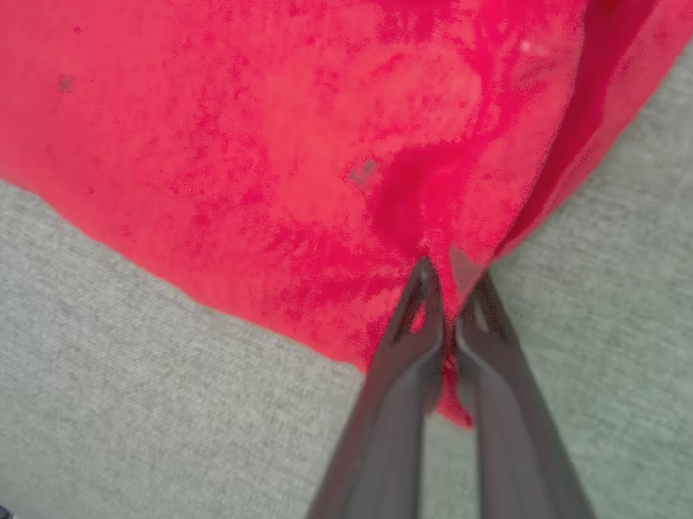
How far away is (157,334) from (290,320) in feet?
0.12

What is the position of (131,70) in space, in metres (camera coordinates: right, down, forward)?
(-0.049, -0.044, 0.120)

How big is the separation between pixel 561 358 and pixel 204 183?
8.9 cm

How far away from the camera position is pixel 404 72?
0.319ft

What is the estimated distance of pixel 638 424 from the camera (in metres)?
0.09

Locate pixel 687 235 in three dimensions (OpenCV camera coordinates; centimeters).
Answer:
(6.6, -0.5, 8.2)

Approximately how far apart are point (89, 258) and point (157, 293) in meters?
0.02

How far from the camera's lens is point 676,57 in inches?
3.14

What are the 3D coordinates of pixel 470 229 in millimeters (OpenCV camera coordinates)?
(24, -6, 92)

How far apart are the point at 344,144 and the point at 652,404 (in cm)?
8.5

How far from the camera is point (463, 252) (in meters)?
0.09

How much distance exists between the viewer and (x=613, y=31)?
81 mm

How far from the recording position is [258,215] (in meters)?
0.11

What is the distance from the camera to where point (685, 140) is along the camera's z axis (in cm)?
8.1

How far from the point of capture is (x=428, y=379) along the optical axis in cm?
7.6

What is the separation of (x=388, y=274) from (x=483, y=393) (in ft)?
0.13

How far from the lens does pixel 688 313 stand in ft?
0.28

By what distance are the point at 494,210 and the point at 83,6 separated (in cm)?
10.8

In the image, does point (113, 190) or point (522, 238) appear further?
point (113, 190)

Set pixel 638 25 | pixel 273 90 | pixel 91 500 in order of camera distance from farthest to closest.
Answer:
pixel 91 500
pixel 273 90
pixel 638 25

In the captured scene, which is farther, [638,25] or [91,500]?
[91,500]

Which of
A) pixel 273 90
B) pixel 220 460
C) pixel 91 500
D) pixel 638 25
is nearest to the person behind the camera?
pixel 638 25
